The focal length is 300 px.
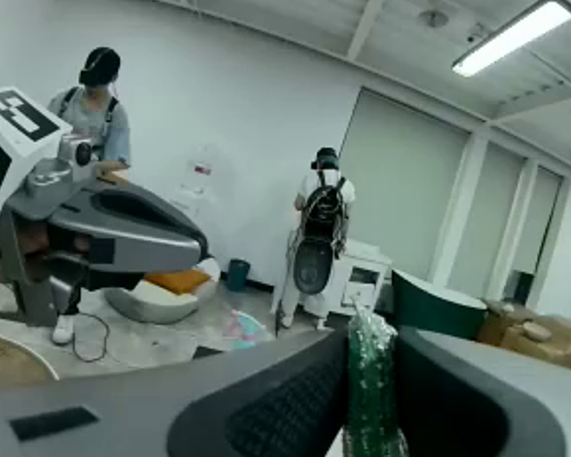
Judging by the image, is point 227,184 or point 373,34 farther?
point 227,184

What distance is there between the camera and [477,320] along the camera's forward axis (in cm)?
292.7

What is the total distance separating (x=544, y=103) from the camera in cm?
199.0

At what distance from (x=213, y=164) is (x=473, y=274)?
3587 mm

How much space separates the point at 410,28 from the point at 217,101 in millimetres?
2228

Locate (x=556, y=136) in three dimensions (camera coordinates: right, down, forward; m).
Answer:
(3.542, -1.180, 2.750)

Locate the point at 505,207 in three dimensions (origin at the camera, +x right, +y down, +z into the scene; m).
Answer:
(3.022, -0.226, 3.391)

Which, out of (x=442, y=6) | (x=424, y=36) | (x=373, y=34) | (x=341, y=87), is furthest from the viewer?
(x=341, y=87)

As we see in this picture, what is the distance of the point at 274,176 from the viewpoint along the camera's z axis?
340.9 cm

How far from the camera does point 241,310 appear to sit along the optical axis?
2938mm

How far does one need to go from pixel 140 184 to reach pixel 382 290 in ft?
9.89

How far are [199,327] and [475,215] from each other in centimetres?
346.9

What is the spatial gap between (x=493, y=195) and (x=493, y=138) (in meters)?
0.81

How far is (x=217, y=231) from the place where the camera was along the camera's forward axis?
11.496 feet

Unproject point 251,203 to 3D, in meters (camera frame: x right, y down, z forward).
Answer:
(-0.391, -0.272, 3.454)

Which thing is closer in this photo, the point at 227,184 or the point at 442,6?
the point at 442,6

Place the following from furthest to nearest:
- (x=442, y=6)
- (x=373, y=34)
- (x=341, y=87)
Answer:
(x=341, y=87) > (x=373, y=34) > (x=442, y=6)

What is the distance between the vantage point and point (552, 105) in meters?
1.89

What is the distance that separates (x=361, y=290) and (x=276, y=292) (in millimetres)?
839

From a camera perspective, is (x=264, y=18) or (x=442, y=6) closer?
(x=442, y=6)

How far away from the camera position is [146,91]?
331.5 cm

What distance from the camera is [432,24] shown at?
4.946 ft

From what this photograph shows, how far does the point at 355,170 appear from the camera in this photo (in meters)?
3.42
